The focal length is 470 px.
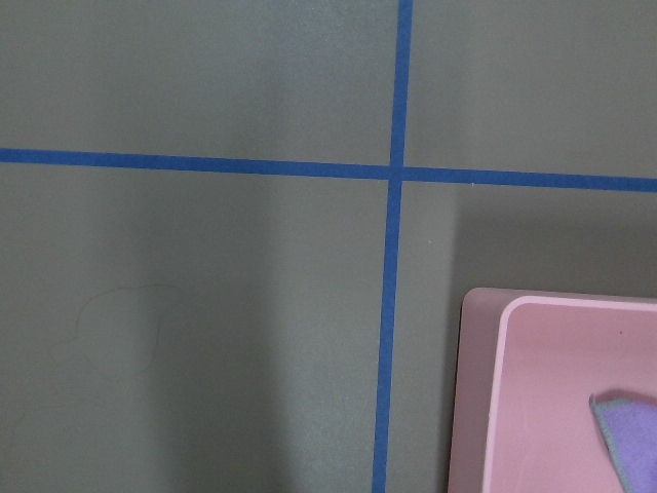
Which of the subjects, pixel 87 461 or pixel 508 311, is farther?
pixel 87 461

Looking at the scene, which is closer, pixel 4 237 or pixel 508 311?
pixel 508 311

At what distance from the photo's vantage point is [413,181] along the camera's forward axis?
0.35 metres

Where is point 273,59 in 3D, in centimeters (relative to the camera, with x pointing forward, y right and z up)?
(34.3, -4.1, 13.4)

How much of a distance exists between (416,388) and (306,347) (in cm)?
8.8

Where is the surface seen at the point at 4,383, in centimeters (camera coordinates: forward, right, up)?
(35.3, -24.3, -10.4)

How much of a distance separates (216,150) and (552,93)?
0.815 feet

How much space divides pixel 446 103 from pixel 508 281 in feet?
0.46

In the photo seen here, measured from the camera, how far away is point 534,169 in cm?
34.7

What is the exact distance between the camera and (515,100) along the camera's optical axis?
34.5 centimetres

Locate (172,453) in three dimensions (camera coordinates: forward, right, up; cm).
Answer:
(35.6, -11.8, -15.7)

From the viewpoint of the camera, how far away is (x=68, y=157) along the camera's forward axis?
0.34 meters

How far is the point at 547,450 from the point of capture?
35.4 centimetres

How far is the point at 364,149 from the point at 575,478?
292mm

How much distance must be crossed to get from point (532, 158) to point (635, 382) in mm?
184

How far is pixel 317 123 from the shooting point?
13.58 inches

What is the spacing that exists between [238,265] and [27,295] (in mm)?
158

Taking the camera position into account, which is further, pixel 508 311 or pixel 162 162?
pixel 162 162

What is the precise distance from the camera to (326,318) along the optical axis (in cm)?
35.2

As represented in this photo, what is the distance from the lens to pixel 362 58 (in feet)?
1.12

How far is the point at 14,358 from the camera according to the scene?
1.155ft
